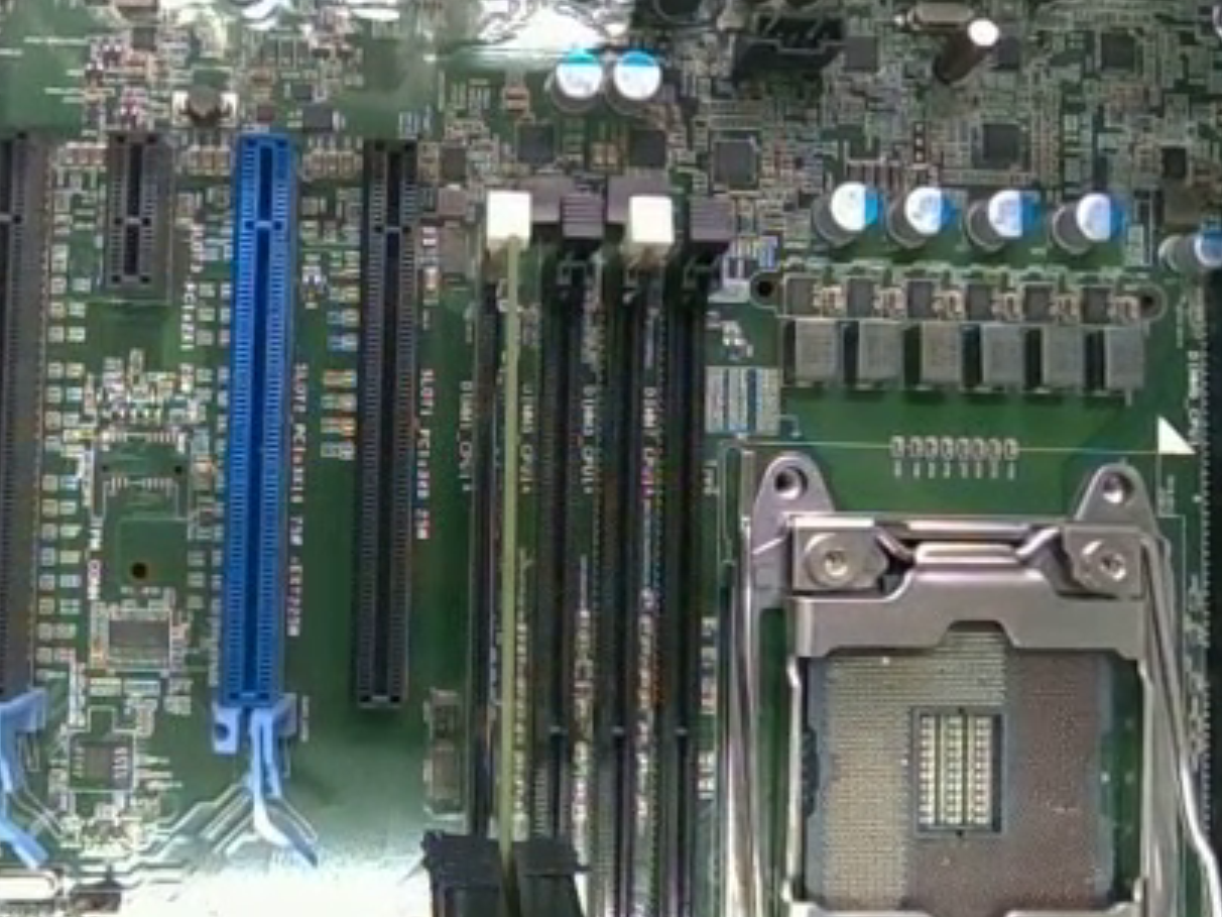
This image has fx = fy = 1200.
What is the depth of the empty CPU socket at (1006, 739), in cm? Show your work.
Actual size ~ 6.6 cm
Edges: (793, 770), (1182, 714)
Size in the image = sqrt((1182 - 793)**2 + (770 - 714)**2) = 393 px
Distance = focal length * actual size / size in the image = 1200 * 6.6 / 393 = 20.2 cm
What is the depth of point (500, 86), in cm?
20.2
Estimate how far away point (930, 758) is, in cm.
19.6
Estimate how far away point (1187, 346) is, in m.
0.204
